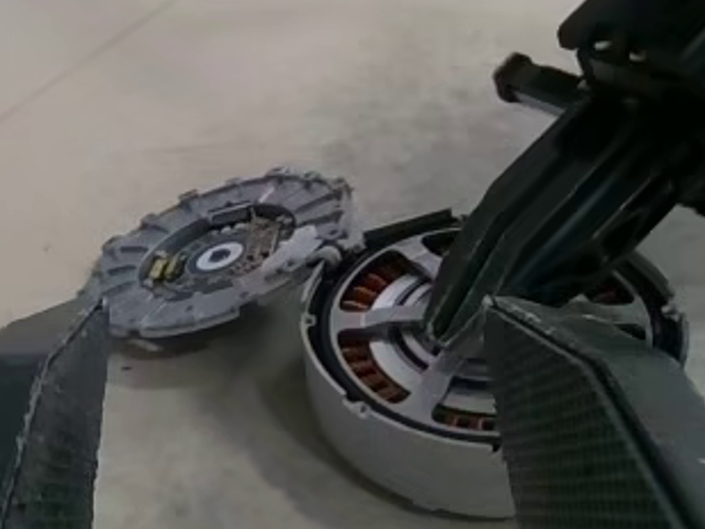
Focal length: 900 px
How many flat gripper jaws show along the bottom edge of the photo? Two.
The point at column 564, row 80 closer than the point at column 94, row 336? nope
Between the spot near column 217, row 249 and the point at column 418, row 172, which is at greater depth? the point at column 418, row 172
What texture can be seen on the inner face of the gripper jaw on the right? It has a fine grid-like texture of small raised bumps or ridges.
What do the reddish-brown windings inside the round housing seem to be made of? They seem to be made of copper wire.
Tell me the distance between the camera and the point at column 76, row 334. about 0.087 m
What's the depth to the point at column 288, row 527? about 0.219 m
